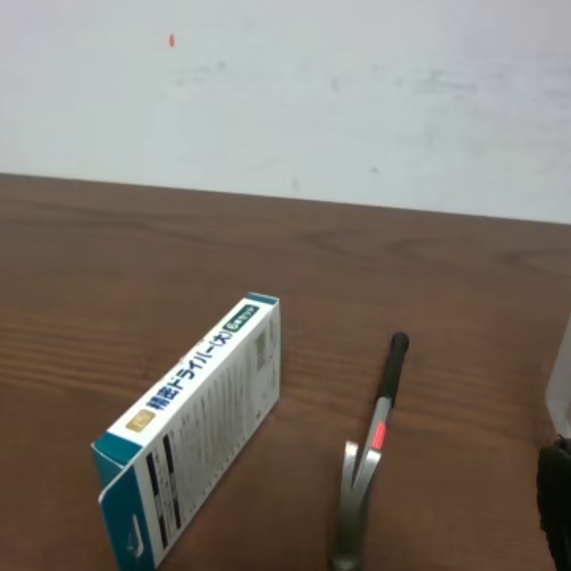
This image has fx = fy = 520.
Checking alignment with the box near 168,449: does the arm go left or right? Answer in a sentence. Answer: With the gripper as reference, the box near 168,449 sits to the left.
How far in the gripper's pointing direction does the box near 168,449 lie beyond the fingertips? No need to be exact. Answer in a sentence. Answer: Along where the gripper points, the separation between its tips and the box near 168,449 is 101 mm.
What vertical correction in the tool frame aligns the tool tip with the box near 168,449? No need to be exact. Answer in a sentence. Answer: For the arm to point straight at the box near 168,449, its up/down shift in the gripper's frame is 92 mm down.
